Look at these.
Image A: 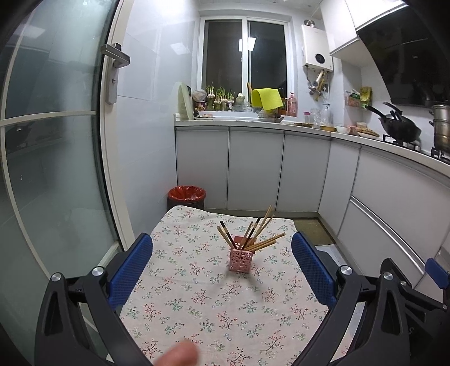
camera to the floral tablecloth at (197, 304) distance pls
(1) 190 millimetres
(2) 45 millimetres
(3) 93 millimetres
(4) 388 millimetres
(4) 388 millimetres
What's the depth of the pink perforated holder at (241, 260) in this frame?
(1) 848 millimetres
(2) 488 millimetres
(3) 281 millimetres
(2) 488 millimetres
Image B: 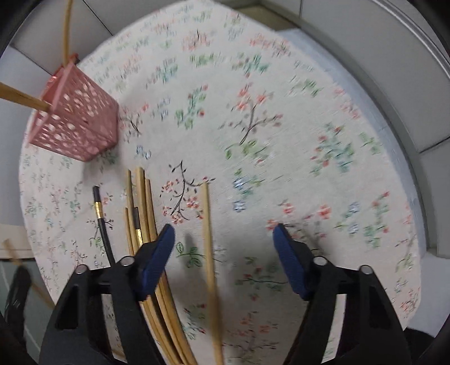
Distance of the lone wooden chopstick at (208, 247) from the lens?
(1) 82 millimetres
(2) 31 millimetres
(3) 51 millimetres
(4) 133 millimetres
(4) 133 millimetres
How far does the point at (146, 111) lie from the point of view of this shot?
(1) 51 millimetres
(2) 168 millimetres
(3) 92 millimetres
(2) 168 millimetres
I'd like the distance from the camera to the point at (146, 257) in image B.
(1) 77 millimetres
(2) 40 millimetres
(1) 77 millimetres
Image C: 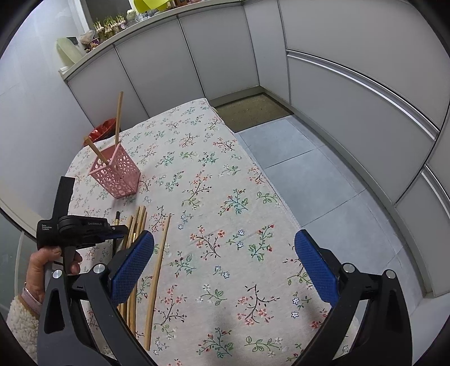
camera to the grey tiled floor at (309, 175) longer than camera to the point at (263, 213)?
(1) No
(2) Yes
(2) Yes
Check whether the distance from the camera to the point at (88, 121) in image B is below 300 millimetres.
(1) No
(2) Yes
(2) Yes
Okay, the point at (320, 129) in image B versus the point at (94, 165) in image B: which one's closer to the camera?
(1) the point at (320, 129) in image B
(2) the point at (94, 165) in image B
(1) the point at (320, 129) in image B
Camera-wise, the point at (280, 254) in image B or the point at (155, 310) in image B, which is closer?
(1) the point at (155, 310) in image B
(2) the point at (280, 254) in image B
(2) the point at (280, 254) in image B
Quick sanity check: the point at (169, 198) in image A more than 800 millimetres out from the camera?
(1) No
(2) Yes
(2) Yes
